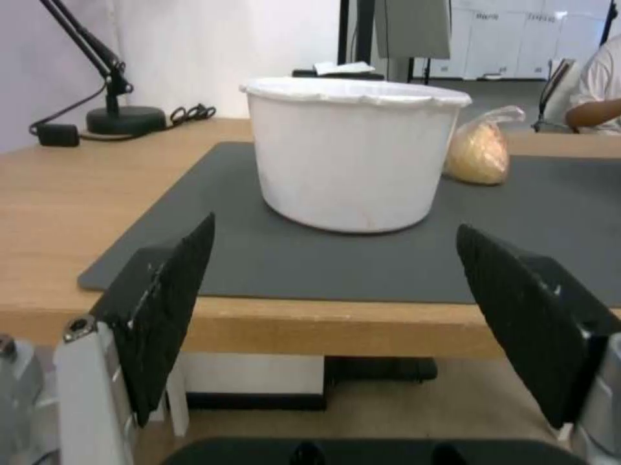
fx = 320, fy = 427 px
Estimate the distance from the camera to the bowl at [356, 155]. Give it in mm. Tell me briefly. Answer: The bowl at [356, 155] sits 258 mm from the camera.
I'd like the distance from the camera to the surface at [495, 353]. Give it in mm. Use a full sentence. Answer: The camera is separated from the surface at [495, 353] by 228 mm.
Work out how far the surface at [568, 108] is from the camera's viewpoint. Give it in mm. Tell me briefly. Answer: The surface at [568, 108] is at a depth of 1813 mm.
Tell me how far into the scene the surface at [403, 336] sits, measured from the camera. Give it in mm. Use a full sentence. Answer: Looking through the camera, the surface at [403, 336] is about 227 mm away.
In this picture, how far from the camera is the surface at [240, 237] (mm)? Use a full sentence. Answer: As far as I can tell, the surface at [240, 237] is 291 mm from the camera.
